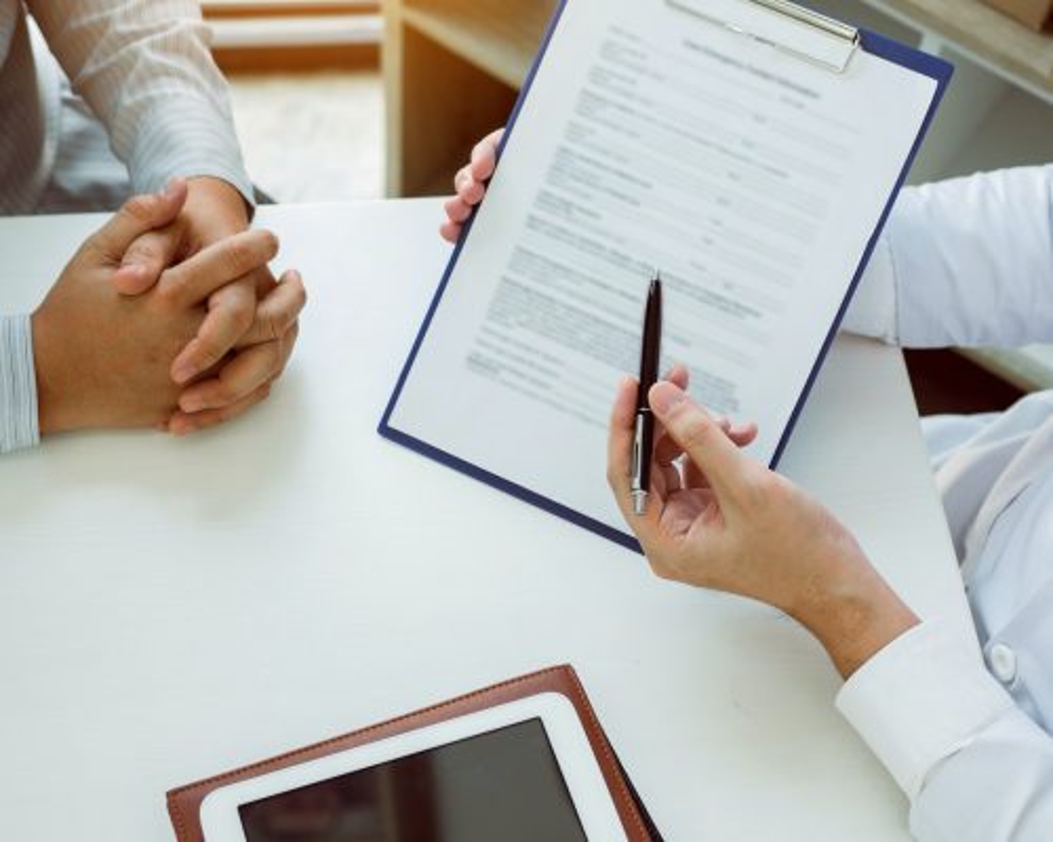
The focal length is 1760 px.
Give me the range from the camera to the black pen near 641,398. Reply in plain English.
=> From where the picture was taken, the black pen near 641,398 is about 1.002 meters away.
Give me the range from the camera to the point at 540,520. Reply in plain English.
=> From where the picture was taken, the point at 540,520 is about 1.064 meters away.
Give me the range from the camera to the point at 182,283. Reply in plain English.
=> From where the picture was taken, the point at 182,283 is about 1.075 meters away.
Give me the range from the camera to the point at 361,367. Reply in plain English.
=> From where the picture was taken, the point at 361,367 is about 1.125 meters away.
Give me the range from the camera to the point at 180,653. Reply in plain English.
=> From where the picture was taken, the point at 180,653 is about 0.993 meters away.
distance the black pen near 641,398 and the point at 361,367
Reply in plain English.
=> Taking depth into account, the black pen near 641,398 and the point at 361,367 are 0.211 meters apart.
